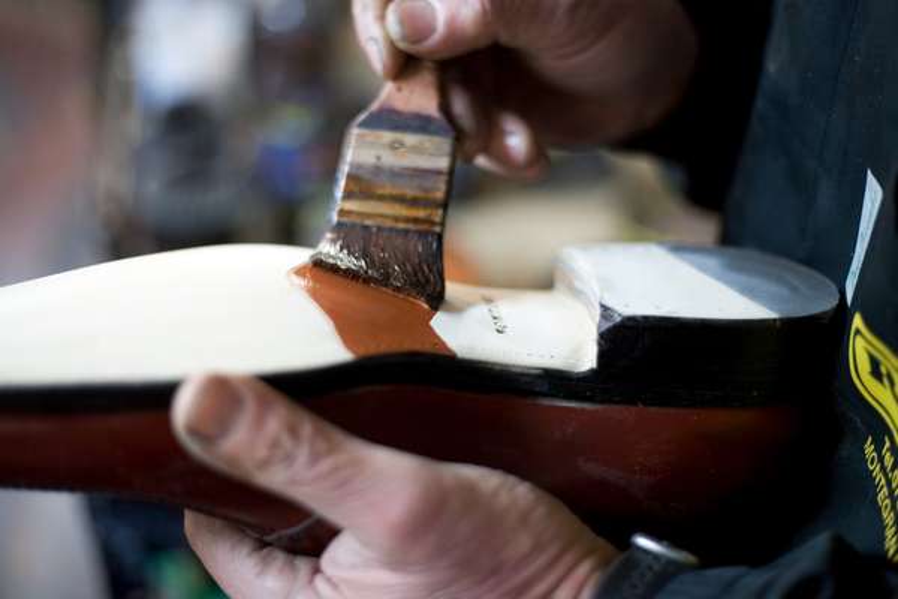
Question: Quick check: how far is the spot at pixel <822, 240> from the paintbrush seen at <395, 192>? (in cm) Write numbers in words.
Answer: Eleven centimetres.

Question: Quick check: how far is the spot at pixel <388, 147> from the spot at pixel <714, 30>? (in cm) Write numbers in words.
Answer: Sixteen centimetres.

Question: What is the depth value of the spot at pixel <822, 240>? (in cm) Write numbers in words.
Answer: Thirty-six centimetres.

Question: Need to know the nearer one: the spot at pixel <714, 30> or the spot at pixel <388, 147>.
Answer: The spot at pixel <388, 147>.

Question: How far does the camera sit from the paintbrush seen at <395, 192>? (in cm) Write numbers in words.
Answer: Thirty-five centimetres.

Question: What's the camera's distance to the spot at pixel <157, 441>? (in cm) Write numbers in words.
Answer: Twenty-nine centimetres.

